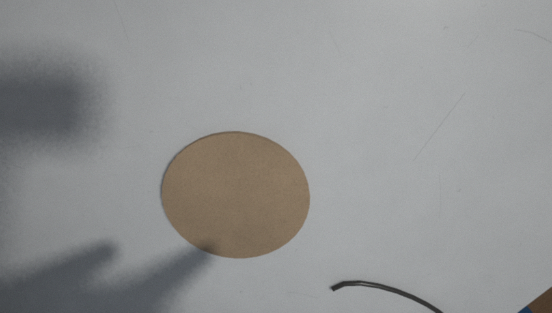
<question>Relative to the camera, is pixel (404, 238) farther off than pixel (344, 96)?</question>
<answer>Yes.</answer>
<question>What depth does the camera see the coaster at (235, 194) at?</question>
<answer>214 mm.</answer>
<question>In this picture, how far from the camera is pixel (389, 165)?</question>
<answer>210 mm.</answer>
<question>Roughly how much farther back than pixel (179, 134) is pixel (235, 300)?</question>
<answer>62 mm.</answer>
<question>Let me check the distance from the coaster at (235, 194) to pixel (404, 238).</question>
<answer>125 mm.</answer>
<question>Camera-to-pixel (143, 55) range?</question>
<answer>179 mm.</answer>
